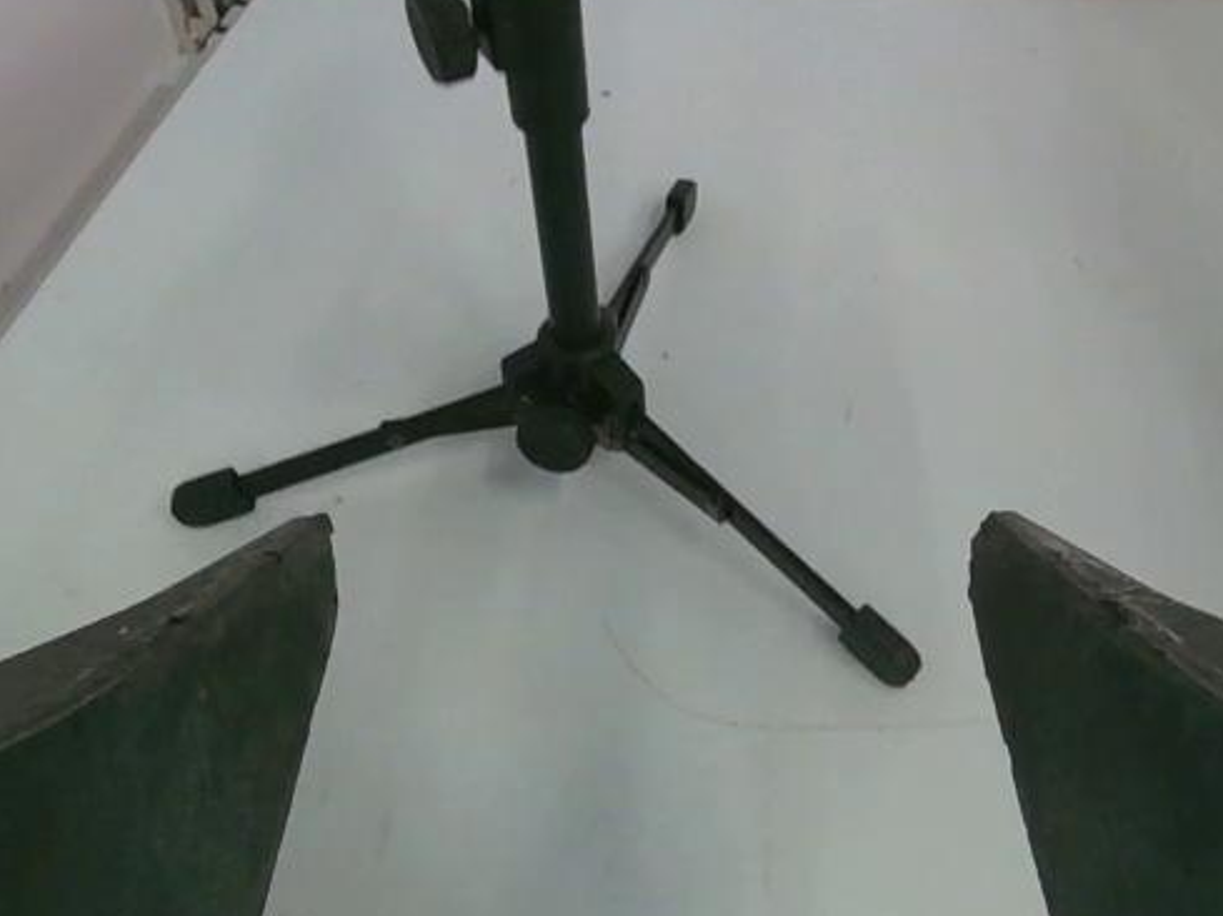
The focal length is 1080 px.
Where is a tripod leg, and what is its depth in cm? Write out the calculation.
Location: (874, 639)
Edge pixels: (634, 427), (913, 677)
Span in pixels = √((913 - 634)² + (677 - 427)²) = 375 px
Physical span ≈ 10.2 cm
Distance = focal length · physical span / span in pixels = 1080 · 10.2 / 375 = 29.4 cm
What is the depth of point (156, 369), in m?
0.365
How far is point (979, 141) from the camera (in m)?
0.449
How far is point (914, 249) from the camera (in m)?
0.402
